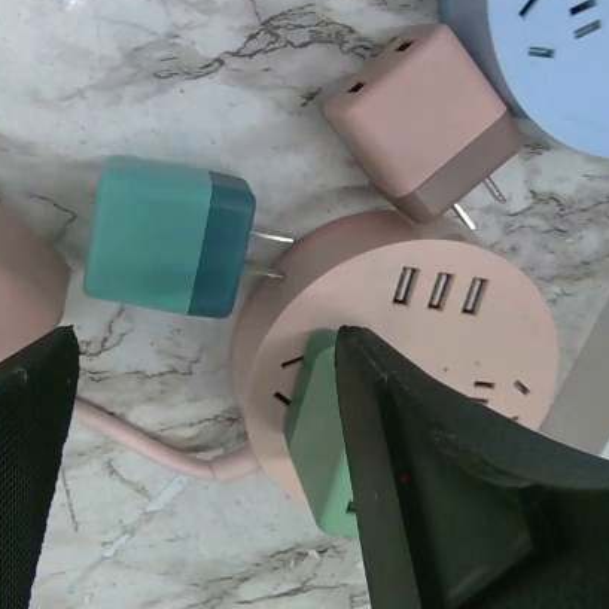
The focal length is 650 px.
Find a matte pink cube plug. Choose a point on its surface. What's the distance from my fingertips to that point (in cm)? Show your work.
Where the fingertips would meet: pixel (206, 340), depth ≈ 14.9 cm
Matte pink cube plug: pixel (422, 118), depth ≈ 18.3 cm
Forward = object depth − fingertip depth = 18.3 − 14.9 = 3.4 cm
Right of the fingertips ≈ 5.9 cm
Down from the fingertips ≈ -5.9 cm
Total distance = √(forward² + right² + down²) = √(3.4² + 5.9² + (-5.9)²) = 9.0 cm
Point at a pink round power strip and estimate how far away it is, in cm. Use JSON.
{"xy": [465, 341], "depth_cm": 20.8}
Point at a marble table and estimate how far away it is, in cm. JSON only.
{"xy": [198, 30], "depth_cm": 19.1}
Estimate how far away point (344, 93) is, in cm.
19.1
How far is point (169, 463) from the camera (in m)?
0.238
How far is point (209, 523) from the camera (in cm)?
25.7
